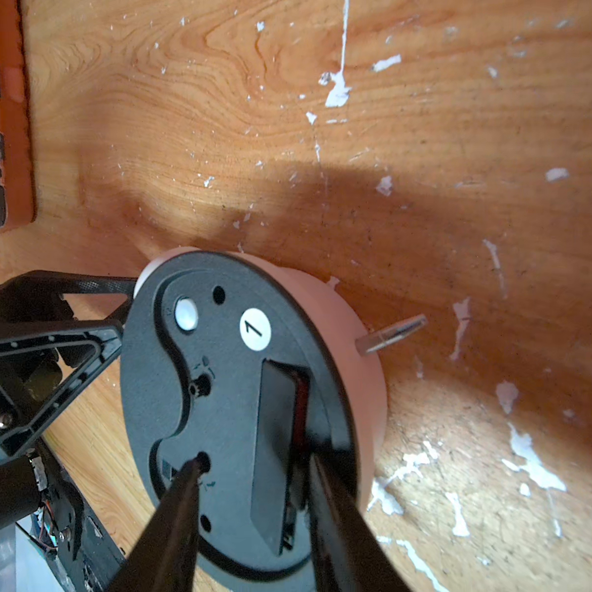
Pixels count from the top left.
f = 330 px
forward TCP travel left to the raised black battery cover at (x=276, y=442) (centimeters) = 1.0
